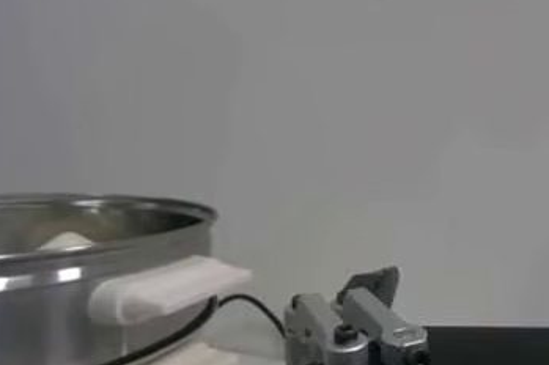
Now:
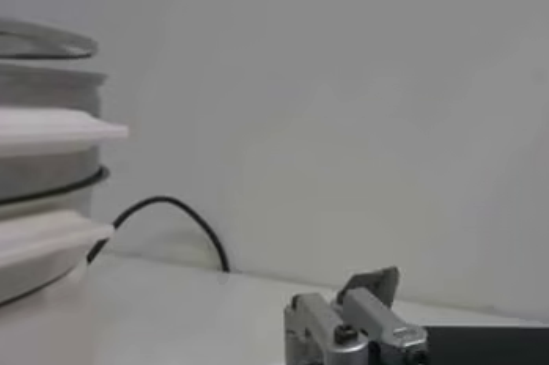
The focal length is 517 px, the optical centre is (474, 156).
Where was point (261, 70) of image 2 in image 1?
[323, 172]
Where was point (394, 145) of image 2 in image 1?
[447, 238]
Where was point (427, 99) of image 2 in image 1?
[476, 196]
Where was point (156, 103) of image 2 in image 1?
[226, 203]
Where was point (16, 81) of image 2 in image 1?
[169, 242]
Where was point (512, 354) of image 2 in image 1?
on the gripper
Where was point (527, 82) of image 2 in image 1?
out of view
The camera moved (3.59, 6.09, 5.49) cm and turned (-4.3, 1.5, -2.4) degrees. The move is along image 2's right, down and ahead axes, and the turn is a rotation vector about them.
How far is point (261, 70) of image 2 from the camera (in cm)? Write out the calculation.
In image 1: (323, 172)
Lens distortion: small
Corrected for the turn = (323, 172) rotated by (4.3, -1.5, 2.4) degrees = (308, 126)
Disparity in y = 126 - 70 = 56 px
Pixels from centre = 126 - 156 = -30 px
Depth = (focal length * move down - pixels from centre * move ahead) / disparity = (517 * 6.09 - (-30) * 5.49) / 56 = (3148.53 - (-164.7)) / 56 = 3313.23 / 56 = 59.2 cm
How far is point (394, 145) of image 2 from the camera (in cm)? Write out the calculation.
In image 1: (447, 238)
Lens distortion: small
Corrected for the turn = (447, 238) rotated by (4.3, -1.5, 2.4) degrees = (431, 197)
Disparity in y = 197 - 145 = 52 px
Pixels from centre = 197 - 156 = 41 px
Depth = (focal length * move down - pixels from centre * move ahead) / disparity = (517 * 6.09 - 41 * 5.49) / 52 = (3148.53 - 225.09) / 52 = 2923.44 / 52 = 56.2 cm
